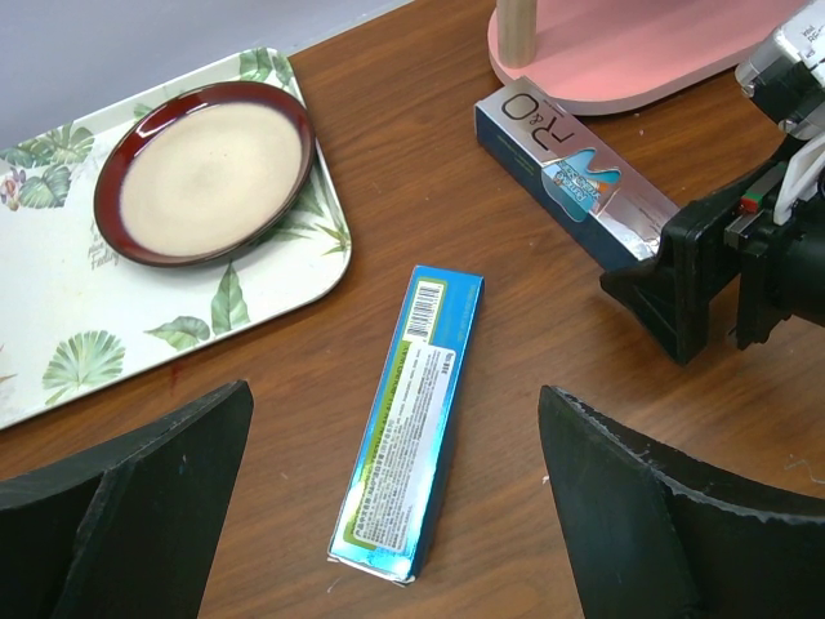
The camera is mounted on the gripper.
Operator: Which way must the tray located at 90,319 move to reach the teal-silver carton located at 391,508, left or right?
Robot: right
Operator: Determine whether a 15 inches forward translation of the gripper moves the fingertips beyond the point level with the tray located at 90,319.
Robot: Yes.
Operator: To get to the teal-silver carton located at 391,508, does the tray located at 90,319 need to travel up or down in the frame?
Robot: down
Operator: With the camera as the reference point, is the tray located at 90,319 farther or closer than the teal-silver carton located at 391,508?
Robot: farther
